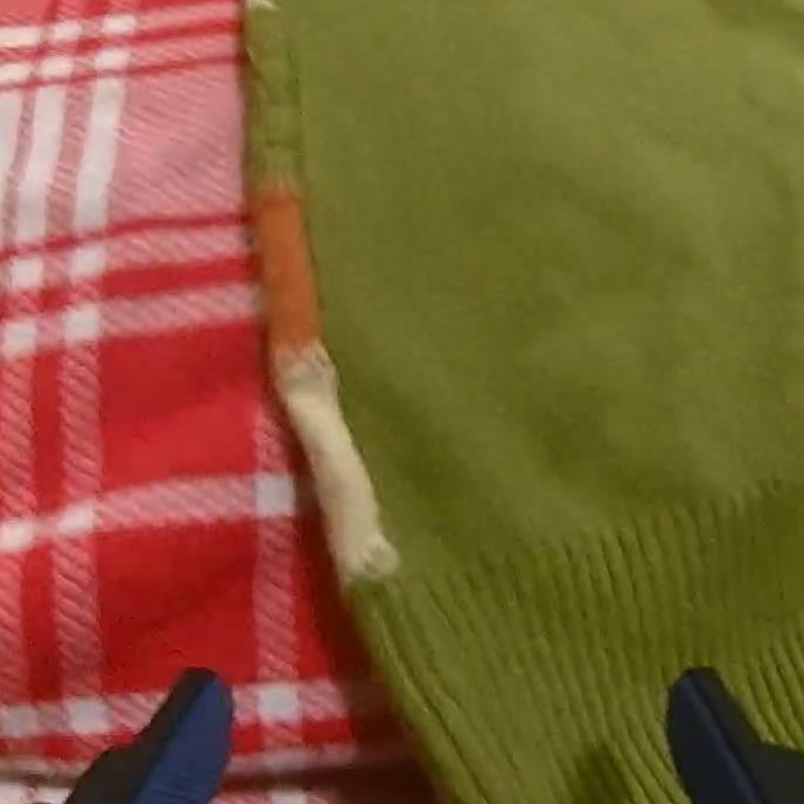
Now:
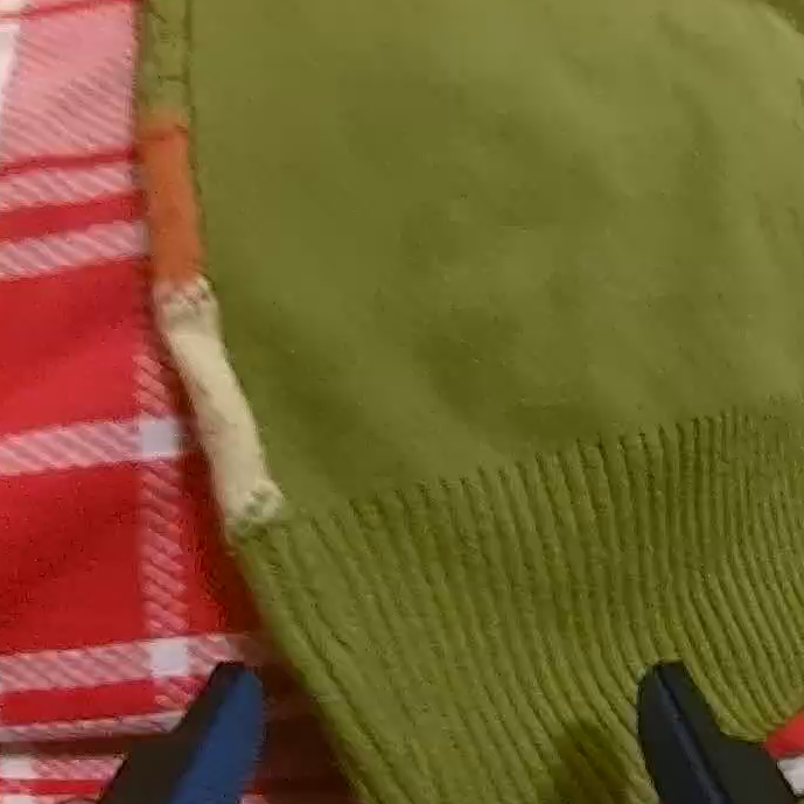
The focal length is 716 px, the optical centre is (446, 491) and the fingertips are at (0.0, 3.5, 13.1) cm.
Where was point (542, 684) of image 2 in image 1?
[632, 732]
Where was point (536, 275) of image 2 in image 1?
[626, 340]
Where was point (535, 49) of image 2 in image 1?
[618, 115]
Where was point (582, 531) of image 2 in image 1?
[673, 588]
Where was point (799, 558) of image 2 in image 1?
out of view
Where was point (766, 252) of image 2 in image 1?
out of view
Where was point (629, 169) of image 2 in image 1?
[710, 234]
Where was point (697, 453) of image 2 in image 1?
[778, 512]
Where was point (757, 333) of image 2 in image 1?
out of view
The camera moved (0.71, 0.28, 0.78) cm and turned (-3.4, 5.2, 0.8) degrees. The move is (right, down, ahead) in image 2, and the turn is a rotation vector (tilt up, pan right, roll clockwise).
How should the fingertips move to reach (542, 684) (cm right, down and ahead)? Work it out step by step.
Match in image 1: (632, 732)
Lens distortion: too large to triangulate
Depth ≈ 12.7 cm
Right of the camera = (x - centre x) · depth / focal length = (542 - 446) · 12.7 / 716 = 1.7 cm
Down from the camera = (y - centre y) · depth / focal length = (684 - 491) · 12.7 / 716 = 3.4 cm
Offset = (right, down, depth) - fingertips = (1.7, 3.4, 12.7) - (0.0, 3.5, 13.1) = (1.7, -0.1, -0.4) cm
Between the fingers? yes
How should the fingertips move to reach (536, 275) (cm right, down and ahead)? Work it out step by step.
Match in image 1: (626, 340)
Lens distortion: too large to triangulate
Depth ≈ 13.7 cm
Right of the camera ≈ 1.8 cm
Down from the camera ≈ -4.3 cm
Offset = (right, down, depth) - fingertips = (1.8, -4.3, 13.7) - (0.0, 3.5, 13.1) = (1.8, -7.8, 0.6) cm
Between the fingers? no
